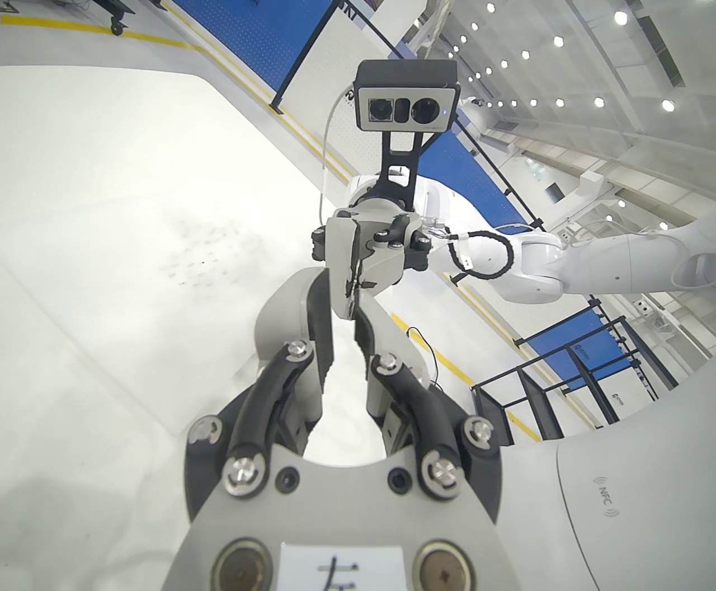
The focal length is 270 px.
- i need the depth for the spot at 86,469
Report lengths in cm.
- 14.8 centimeters
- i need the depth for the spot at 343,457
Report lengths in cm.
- 28.4 centimeters
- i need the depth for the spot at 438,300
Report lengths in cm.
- 291.7 centimeters
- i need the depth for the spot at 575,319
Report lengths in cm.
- 358.1 centimeters
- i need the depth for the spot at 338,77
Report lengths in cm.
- 240.1 centimeters
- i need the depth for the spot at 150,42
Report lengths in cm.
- 171.9 centimeters
